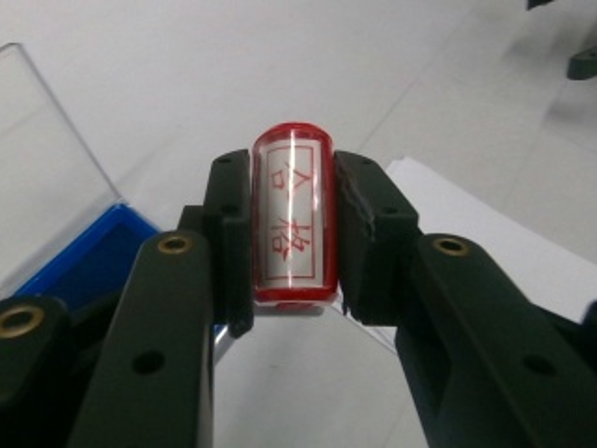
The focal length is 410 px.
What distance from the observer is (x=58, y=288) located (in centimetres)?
17.4

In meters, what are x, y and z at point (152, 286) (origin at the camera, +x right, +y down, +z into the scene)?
(-0.025, 0.010, 0.065)

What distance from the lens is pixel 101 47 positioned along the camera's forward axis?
270 mm

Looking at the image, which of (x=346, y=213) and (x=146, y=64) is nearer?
(x=346, y=213)

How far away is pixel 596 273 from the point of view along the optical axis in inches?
9.50

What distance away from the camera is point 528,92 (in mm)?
317

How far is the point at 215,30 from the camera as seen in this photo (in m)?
0.296

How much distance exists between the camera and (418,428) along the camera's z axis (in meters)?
0.184

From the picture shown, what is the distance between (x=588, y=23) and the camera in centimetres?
37.9

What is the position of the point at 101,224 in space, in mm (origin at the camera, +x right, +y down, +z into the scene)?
(-96, 0, 189)

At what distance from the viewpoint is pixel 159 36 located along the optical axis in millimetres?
284

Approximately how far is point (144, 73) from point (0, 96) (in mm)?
90

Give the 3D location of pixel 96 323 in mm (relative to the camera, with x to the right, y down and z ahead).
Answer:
(-37, 18, 71)

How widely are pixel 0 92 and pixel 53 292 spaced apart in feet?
0.503

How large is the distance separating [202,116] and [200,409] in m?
0.230

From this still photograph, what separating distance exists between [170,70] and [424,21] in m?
0.214

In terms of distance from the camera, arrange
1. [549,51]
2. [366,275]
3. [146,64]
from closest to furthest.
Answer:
[366,275] < [146,64] < [549,51]

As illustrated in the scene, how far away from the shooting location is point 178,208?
219 mm

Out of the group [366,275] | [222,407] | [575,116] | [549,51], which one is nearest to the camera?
[366,275]

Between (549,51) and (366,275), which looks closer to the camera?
(366,275)

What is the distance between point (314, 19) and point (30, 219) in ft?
0.826

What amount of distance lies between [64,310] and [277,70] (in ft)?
0.839
